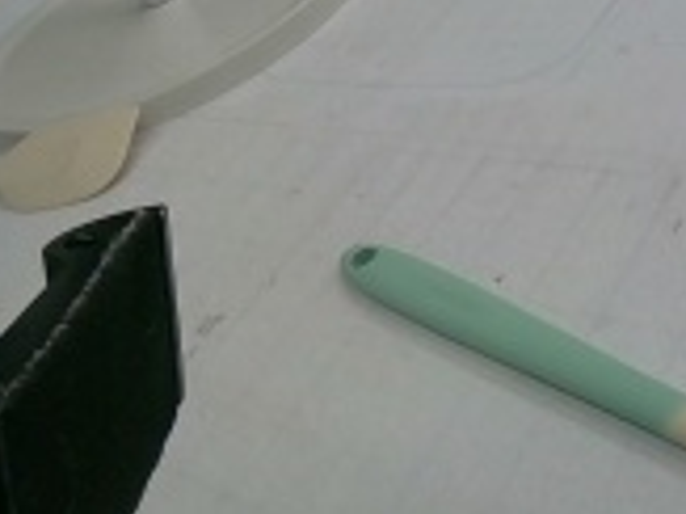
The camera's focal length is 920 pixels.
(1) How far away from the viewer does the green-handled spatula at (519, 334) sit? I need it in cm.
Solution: The camera is 20 cm from the green-handled spatula at (519, 334).
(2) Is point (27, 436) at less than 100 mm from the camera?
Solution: yep
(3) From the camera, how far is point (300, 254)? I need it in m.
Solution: 0.27 m or so.
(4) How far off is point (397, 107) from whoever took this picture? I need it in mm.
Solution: Point (397, 107) sits about 304 mm away.
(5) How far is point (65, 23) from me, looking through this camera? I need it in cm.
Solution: I'd say 48 cm.
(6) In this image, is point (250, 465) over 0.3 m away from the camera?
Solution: nope
